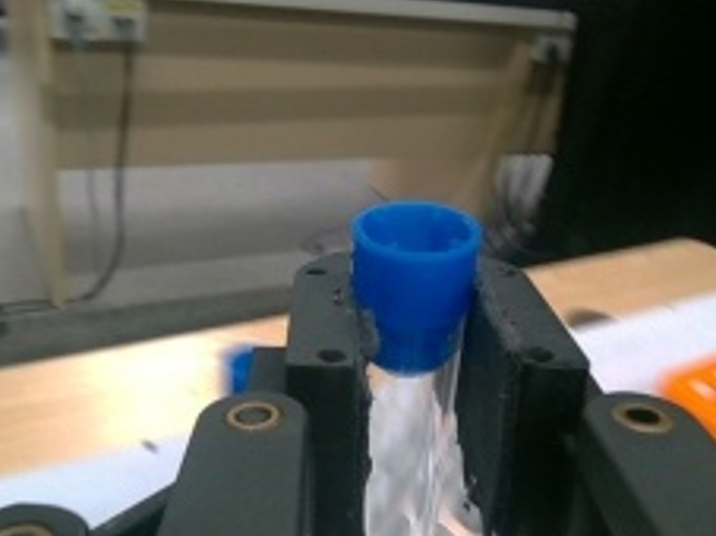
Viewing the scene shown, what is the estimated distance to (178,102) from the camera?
1.48 metres

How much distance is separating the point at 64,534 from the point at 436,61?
1.80 meters

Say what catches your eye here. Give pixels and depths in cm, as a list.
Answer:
- blue-capped tube [414, 383]: 10.2 cm

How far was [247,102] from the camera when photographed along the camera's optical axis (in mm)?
1568

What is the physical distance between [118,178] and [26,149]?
392 millimetres

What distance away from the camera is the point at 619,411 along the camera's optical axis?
75 mm

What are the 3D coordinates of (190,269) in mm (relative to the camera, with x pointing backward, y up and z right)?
(-1802, -6, -444)

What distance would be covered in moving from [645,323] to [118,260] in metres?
1.54

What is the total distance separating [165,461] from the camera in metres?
0.31

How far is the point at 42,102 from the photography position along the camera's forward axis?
4.425 ft

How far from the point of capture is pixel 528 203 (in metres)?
2.03

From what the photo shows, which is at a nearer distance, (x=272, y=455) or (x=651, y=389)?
(x=272, y=455)

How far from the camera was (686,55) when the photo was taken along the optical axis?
137.7 centimetres

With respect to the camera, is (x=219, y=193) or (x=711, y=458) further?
(x=219, y=193)

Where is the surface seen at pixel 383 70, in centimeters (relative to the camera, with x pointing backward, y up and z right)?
(-170.5, 48.0, 5.9)

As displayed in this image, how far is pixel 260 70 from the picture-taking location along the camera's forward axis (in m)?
1.54

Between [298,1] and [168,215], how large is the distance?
0.85 m

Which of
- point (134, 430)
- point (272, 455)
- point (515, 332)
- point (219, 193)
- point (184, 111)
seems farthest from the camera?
point (219, 193)
